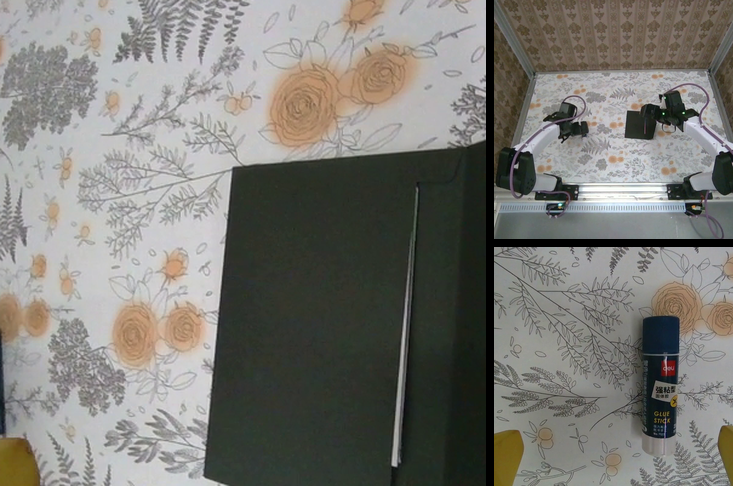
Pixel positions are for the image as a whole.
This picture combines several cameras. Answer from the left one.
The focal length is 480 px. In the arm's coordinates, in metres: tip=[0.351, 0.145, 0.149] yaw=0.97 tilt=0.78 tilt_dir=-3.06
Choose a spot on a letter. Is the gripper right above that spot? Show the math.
Letter: at (400, 407)
Going straight down, the gripper lands at: (432, 395)
Gap right in the picture ≈ -0.013 m
Gap up in the picture ≈ -0.005 m
Picture right, in the arm's axes = (cos(yaw), sin(yaw)) = (cos(0.97), sin(0.97)) = (0.565, 0.825)
Picture up, in the arm's axes = (-sin(yaw), cos(yaw)) = (-0.825, 0.565)
Move = gap right · picture right + gap up · picture up = -0.013 · (0.565, 0.825) + (-0.005) · (-0.825, 0.565) = (-0.003, -0.014) m
Goal = tip + move = (0.351, 0.145) + (-0.003, -0.014) = (0.348, 0.131) m
Distance to move = √((-0.003)² + (-0.014)²) = 0.014 m
Lined up (within 0.02 m)? 0.014 < 0.02, so yes
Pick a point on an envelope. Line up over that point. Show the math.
Envelope: at (312, 353)
Going straight down, the gripper lands at: (432, 395)
Gap right in the picture ≈ -0.056 m
Gap up in the picture ≈ 0.018 m
Picture right, in the arm's axes = (cos(yaw), sin(yaw)) = (cos(0.97), sin(0.97)) = (0.565, 0.825)
Picture up, in the arm's axes = (-sin(yaw), cos(yaw)) = (-0.825, 0.565)
Move = gap right · picture right + gap up · picture up = -0.056 · (0.565, 0.825) + 0.018 · (-0.825, 0.565) = (-0.046, -0.036) m
Goal = tip + move = (0.351, 0.145) + (-0.046, -0.036) = (0.305, 0.109) m
Distance to move = √((-0.046)² + (-0.036)²) = 0.058 m
Lined up before moving (within 0.02 m)? 0.058 ≥ 0.02, so no
